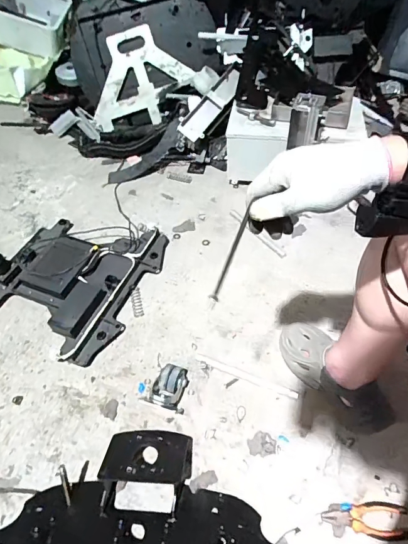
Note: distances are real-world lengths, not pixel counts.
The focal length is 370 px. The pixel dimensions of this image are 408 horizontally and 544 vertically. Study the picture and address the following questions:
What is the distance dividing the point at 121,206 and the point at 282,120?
599 mm

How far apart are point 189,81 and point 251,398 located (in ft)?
3.612

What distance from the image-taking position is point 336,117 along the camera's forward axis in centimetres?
110.5

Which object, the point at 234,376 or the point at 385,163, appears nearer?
the point at 385,163

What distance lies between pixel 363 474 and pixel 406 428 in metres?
0.133

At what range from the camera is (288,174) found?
0.375m

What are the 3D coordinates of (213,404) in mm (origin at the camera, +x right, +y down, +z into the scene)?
(23, 303, 854)

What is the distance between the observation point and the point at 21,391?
0.901 metres

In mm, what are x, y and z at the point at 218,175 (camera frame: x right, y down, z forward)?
(55, -354, 1329)

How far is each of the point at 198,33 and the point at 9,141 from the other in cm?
87.6

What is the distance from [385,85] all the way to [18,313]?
5.231 feet

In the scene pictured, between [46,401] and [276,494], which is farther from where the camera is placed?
[46,401]

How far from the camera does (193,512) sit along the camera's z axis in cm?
70.5

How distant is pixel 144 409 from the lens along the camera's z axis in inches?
33.94

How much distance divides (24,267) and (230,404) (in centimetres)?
68.4

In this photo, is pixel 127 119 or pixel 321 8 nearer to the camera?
pixel 321 8

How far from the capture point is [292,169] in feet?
1.232

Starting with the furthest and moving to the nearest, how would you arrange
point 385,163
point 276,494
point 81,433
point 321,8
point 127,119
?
point 127,119 → point 321,8 → point 81,433 → point 276,494 → point 385,163

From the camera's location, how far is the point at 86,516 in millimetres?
717

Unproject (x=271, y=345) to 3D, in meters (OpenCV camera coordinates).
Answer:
(0.172, 0.184, 0.933)

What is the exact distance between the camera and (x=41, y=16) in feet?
5.791

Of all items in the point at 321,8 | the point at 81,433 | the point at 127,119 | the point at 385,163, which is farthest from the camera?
the point at 127,119

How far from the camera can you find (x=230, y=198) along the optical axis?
49.64 inches
